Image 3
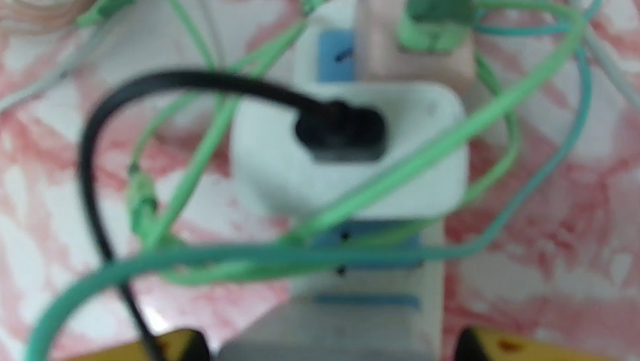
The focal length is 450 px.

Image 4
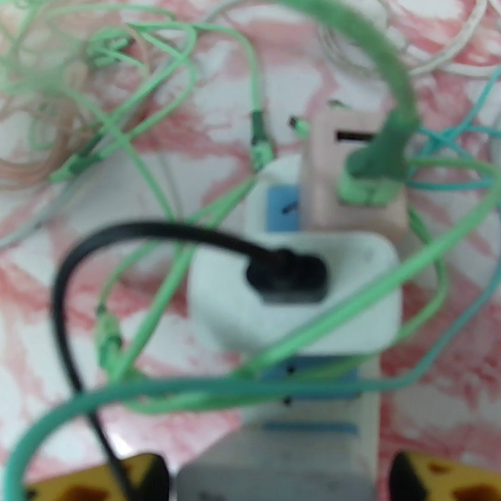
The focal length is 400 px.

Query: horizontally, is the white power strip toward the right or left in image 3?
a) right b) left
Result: a) right
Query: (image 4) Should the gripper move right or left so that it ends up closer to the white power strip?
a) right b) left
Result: a) right
